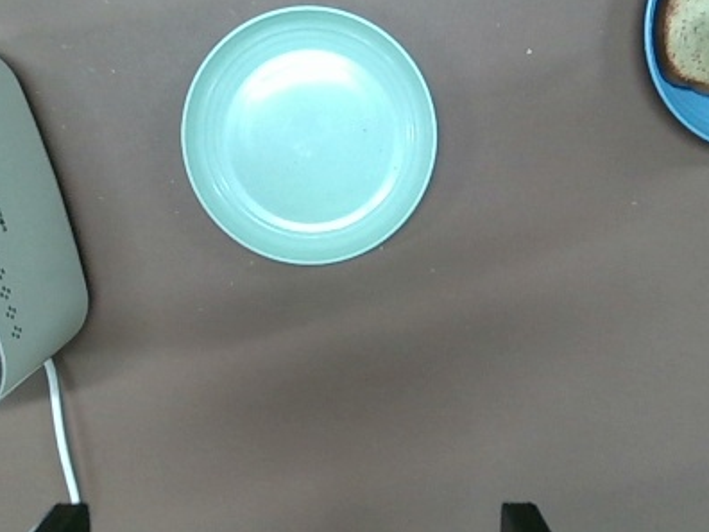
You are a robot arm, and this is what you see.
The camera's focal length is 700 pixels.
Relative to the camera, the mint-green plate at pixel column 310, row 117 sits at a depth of 55.4 centimeters.
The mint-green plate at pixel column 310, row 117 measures 19.7 centimeters across.
